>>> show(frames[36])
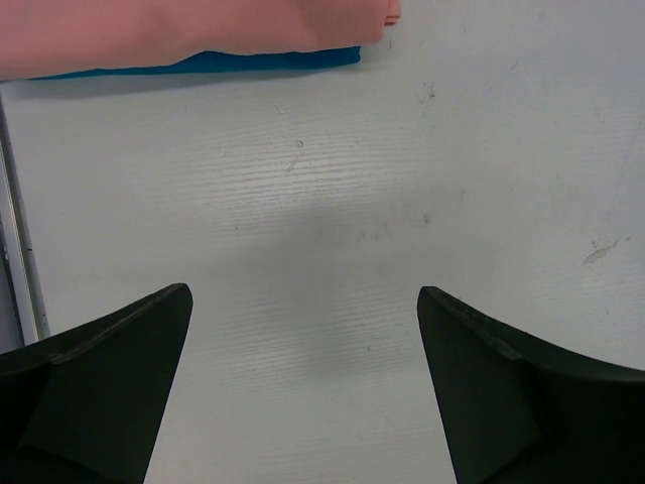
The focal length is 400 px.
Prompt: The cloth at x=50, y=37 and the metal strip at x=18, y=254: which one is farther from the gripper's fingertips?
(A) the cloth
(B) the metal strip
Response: B

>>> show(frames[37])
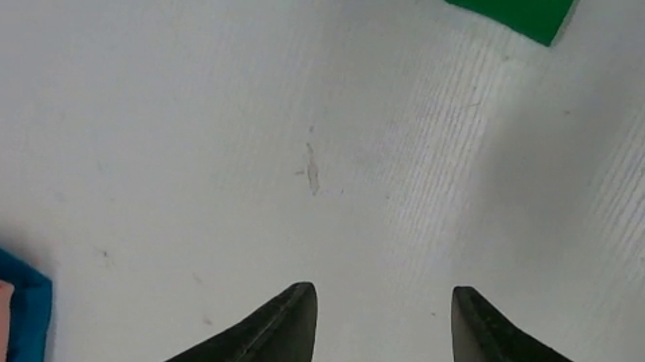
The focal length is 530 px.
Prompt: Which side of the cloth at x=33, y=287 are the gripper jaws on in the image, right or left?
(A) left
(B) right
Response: B

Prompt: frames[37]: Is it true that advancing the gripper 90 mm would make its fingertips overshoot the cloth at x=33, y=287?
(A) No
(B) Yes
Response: A

